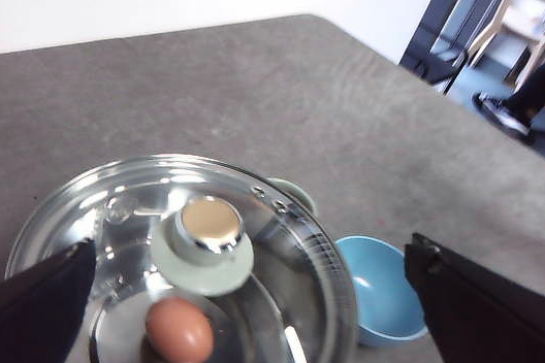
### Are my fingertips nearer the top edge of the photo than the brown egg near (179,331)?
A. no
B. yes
B

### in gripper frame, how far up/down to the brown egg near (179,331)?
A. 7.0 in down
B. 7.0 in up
A

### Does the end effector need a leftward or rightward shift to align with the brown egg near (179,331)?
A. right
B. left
B

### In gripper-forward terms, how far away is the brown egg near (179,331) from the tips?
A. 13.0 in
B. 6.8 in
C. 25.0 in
B

